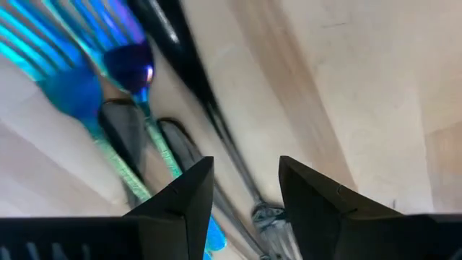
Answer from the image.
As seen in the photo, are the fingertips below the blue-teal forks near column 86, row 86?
yes
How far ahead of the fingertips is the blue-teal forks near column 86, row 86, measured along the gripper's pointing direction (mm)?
7 millimetres
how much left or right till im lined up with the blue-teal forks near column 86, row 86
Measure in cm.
left: 7.4 centimetres
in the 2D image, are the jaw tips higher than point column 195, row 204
yes
